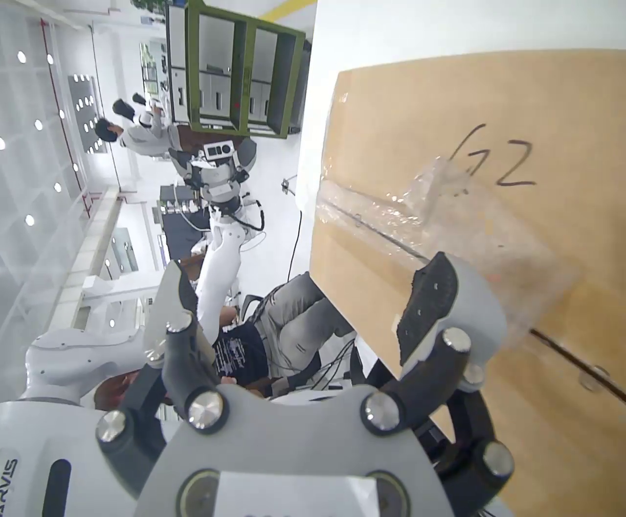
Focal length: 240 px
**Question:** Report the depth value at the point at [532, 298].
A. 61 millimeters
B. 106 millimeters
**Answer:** B. 106 millimeters

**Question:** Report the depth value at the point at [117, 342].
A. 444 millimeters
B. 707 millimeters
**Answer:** A. 444 millimeters

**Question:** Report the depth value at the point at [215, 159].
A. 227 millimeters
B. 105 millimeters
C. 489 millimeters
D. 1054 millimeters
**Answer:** C. 489 millimeters

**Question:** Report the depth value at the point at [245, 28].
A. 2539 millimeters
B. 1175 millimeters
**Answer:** B. 1175 millimeters

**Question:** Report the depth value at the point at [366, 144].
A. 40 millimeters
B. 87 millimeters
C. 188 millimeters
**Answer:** C. 188 millimeters

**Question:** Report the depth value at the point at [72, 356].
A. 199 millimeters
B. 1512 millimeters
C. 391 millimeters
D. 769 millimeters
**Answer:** C. 391 millimeters

